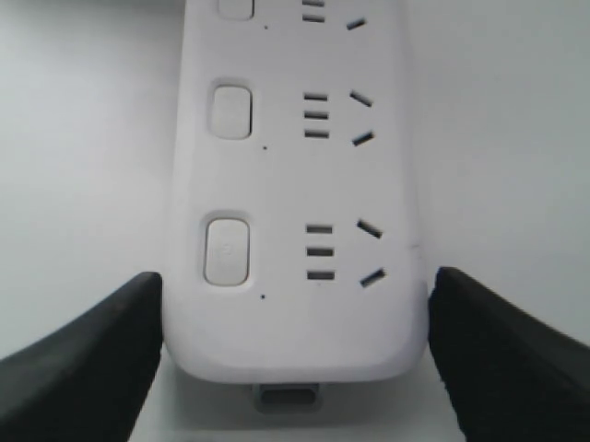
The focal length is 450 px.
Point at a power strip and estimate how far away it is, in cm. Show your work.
Position in the image: (296, 284)
Opposite edges: (173, 191), (412, 191)
Size in the image = 412 - 173 = 239 px
True size ≈ 6.8 cm
Distance = focal length * true size / size in the image = 450 * 6.8 / 239 = 12.8 cm
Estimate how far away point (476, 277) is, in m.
0.158
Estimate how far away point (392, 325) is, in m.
0.108
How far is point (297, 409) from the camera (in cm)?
13.1
